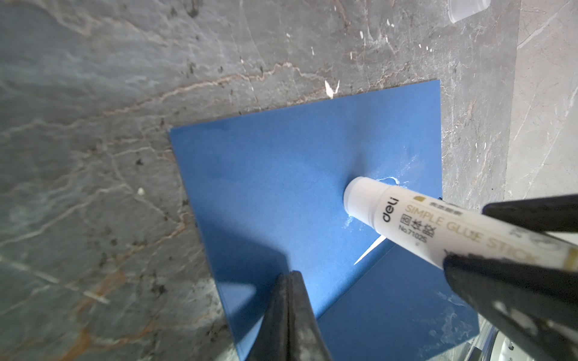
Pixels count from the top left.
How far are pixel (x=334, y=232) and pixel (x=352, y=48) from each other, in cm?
9.9 centimetres

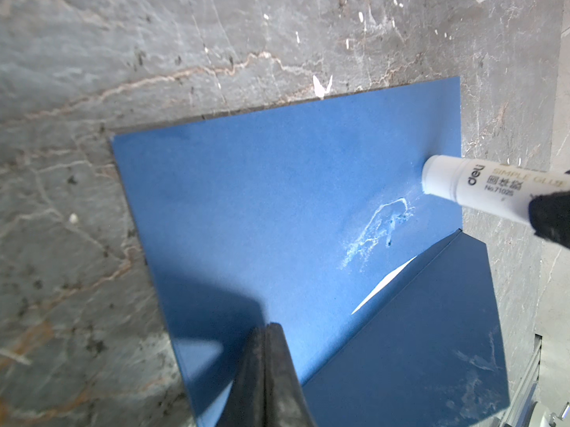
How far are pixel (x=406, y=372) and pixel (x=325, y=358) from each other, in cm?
3.5 centimetres

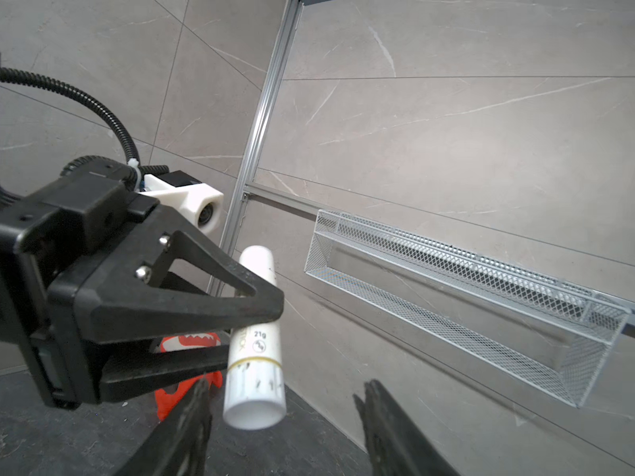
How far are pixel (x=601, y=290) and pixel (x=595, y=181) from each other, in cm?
15.9 centimetres

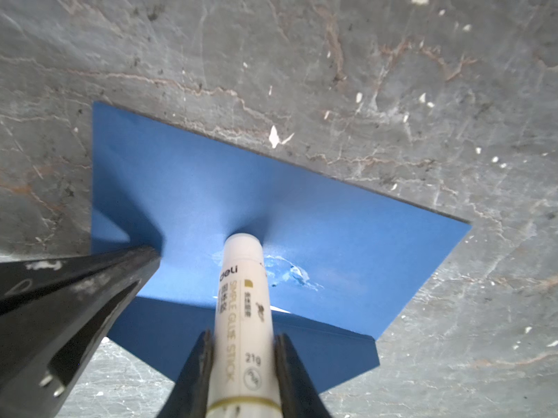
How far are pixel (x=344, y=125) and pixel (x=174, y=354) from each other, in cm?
15.5 centimetres

